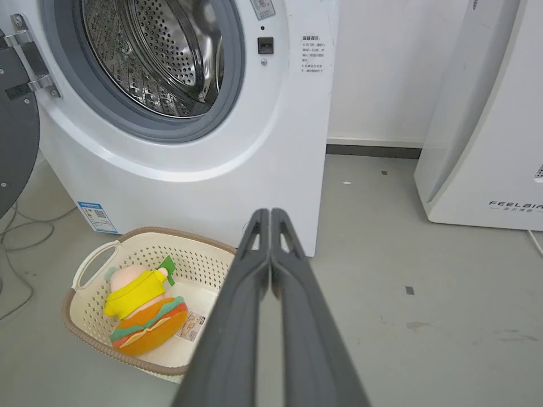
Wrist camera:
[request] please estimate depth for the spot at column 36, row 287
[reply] Roughly 26.2 inches from the viewpoint.
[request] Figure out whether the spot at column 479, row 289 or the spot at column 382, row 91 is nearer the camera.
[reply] That would be the spot at column 479, row 289.
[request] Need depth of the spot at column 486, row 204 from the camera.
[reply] It's roughly 26.5 inches from the lens.
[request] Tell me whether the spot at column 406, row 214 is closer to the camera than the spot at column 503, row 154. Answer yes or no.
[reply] no
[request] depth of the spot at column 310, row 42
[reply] The camera is 14.2 inches from the spot at column 310, row 42.
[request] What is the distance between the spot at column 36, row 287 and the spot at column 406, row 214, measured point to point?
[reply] About 39.2 inches apart.
